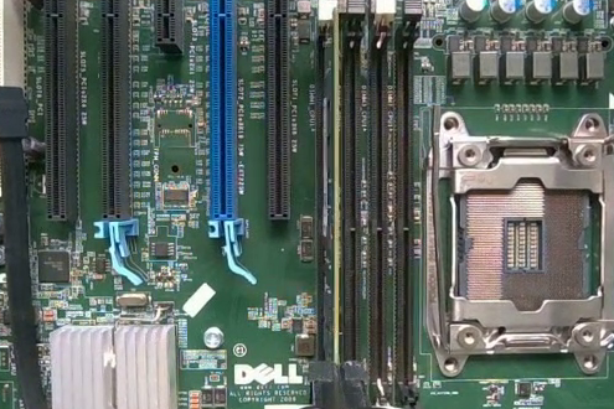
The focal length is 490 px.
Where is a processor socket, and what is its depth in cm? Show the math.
Position in the image: (522, 243)
Endpoints: (521, 138), (525, 352)
Size in pixels = √((525 - 521)² + (352 - 138)²) = 214 px
Actual size ≈ 8.3 cm
Distance from the camera = focal length · actual size / size in pixels = 490 · 8.3 / 214 = 19.0 cm
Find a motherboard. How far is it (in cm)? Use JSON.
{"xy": [321, 139], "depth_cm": 18.9}
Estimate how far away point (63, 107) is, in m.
0.183
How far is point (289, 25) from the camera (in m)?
0.189
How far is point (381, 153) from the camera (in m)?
0.189
